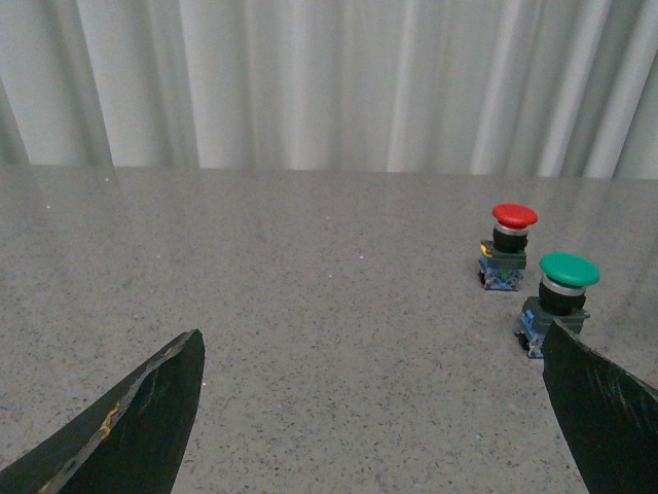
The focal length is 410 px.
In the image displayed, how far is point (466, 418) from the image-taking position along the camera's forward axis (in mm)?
260

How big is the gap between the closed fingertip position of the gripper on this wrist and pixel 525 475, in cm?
19.1

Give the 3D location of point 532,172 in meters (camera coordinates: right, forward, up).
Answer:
(0.347, 0.696, 0.138)

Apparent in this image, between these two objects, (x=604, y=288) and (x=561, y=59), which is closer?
(x=604, y=288)

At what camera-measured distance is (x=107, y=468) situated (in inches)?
2.49

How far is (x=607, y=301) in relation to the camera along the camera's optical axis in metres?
0.375

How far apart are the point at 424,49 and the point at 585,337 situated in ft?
1.507

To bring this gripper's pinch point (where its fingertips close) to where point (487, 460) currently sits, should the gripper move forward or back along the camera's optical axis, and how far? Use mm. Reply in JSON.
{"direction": "forward", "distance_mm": 133}

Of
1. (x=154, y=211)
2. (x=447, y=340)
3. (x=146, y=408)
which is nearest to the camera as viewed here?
(x=146, y=408)

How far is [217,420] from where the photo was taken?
0.256 metres

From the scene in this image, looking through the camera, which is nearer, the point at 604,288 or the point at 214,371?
the point at 214,371

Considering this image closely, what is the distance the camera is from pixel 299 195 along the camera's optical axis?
0.587 m

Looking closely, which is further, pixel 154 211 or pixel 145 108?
pixel 145 108

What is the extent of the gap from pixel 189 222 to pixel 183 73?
0.895 ft

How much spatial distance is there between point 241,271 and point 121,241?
15.9cm

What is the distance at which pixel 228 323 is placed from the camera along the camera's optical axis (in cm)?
33.8

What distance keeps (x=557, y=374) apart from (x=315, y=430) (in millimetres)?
187

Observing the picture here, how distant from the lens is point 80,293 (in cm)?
37.2

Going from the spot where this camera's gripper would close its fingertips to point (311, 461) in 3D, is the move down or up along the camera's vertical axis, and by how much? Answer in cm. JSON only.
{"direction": "down", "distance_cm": 9.7}

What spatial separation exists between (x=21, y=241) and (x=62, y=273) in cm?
10.9

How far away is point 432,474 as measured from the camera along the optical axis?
227 millimetres

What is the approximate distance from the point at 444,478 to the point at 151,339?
23.2 cm

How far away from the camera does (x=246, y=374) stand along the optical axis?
291 millimetres

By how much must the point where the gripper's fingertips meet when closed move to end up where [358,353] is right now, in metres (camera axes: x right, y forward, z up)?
(0.013, 0.208, -0.054)

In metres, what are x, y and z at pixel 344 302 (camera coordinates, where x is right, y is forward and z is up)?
(0.014, 0.365, -0.043)

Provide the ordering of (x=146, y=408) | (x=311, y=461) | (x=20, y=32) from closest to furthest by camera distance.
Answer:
1. (x=146, y=408)
2. (x=311, y=461)
3. (x=20, y=32)

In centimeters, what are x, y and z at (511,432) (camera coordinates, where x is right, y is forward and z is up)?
(11.3, 25.1, -11.1)
